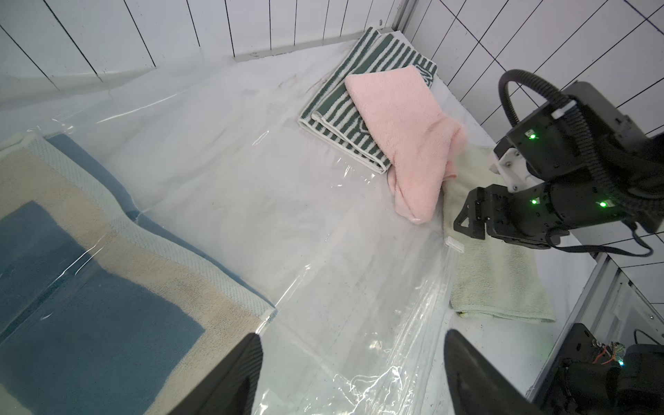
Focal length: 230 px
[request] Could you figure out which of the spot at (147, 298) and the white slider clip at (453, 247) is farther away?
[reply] white slider clip at (453, 247)
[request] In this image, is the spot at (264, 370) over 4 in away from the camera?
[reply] yep
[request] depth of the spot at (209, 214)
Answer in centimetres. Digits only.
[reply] 31.2
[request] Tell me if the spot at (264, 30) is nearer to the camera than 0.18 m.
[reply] nope
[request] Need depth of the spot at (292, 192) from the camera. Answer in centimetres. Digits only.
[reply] 35.6
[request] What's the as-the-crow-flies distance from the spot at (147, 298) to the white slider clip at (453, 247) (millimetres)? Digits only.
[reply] 433
